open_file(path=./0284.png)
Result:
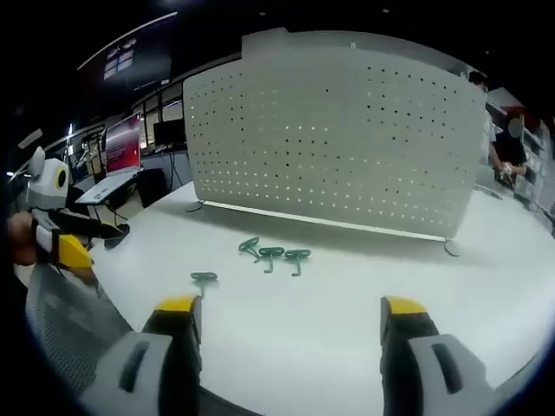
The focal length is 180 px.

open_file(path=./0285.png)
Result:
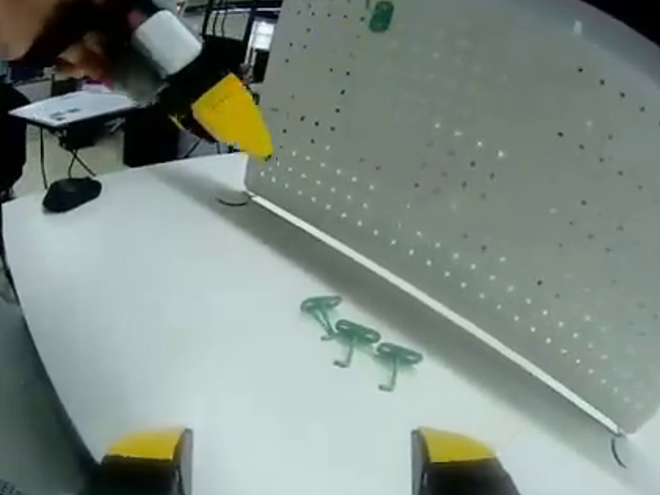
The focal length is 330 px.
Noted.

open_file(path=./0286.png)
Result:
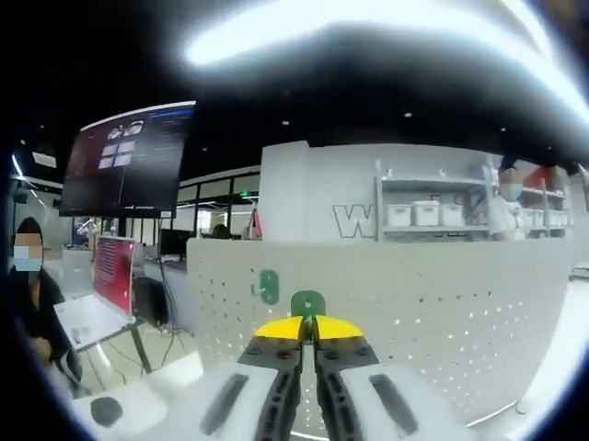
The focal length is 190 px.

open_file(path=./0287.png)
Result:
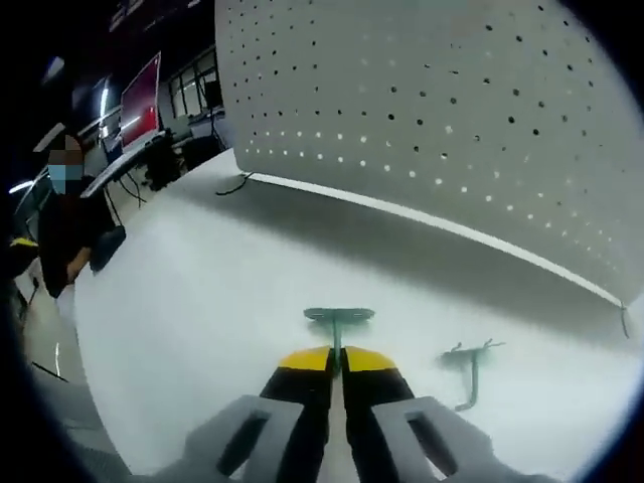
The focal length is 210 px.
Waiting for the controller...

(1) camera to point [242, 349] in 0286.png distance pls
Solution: It's about 24.0 cm away.
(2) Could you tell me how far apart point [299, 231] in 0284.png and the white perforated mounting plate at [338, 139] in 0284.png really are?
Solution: Roughly 20.4 cm.
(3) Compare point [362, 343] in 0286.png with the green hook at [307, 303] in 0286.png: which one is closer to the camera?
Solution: Looks like point [362, 343] in 0286.png.
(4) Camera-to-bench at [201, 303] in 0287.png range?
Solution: About 15.1 cm from the camera.
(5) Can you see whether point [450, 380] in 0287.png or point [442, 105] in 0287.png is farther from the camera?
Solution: The farther one is point [442, 105] in 0287.png.
